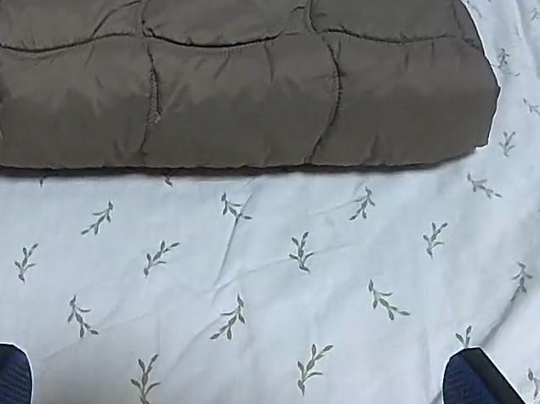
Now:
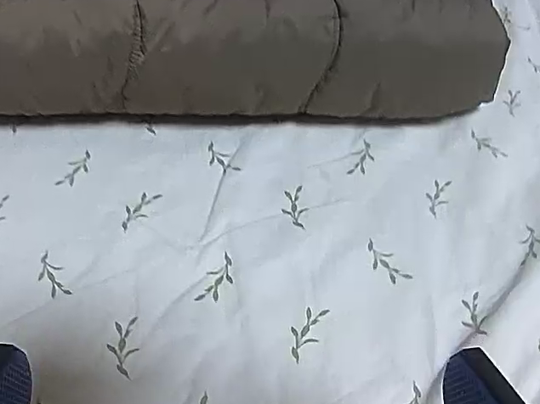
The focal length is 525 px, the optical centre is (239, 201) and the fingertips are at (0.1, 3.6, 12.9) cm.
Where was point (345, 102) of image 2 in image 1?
[347, 153]
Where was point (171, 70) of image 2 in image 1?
[185, 128]
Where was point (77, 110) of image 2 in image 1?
[100, 165]
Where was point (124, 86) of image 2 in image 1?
[143, 144]
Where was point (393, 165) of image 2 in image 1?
[392, 209]
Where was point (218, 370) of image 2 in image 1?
[232, 401]
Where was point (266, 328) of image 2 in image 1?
[275, 362]
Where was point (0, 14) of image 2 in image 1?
[26, 77]
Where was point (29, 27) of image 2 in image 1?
[54, 89]
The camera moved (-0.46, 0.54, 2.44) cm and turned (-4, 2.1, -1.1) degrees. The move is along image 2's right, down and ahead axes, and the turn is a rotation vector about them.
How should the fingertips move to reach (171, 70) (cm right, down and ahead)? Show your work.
In image 1: (185, 128)
Lens distortion: too large to triangulate
Depth by eye: about 25.9 cm
Right of the camera: about -3.4 cm
Down from the camera: about -6.7 cm
From the fingertips = (right, down, depth) - fingertips = (-3.4, -6.7, 25.9) - (0.1, 3.6, 12.9) = (-3.5, -10.3, 13.0) cm
Would the fingertips close on that exact spot? no
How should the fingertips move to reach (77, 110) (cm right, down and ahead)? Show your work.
In image 1: (100, 165)
Lens distortion: too large to triangulate
Depth by eye: about 27.9 cm
Right of the camera: about -9.0 cm
Down from the camera: about -5.0 cm
From the fingertips = (right, down, depth) - fingertips = (-9.0, -5.0, 27.9) - (0.1, 3.6, 12.9) = (-9.1, -8.6, 15.0) cm
Would the fingertips close on that exact spot? no
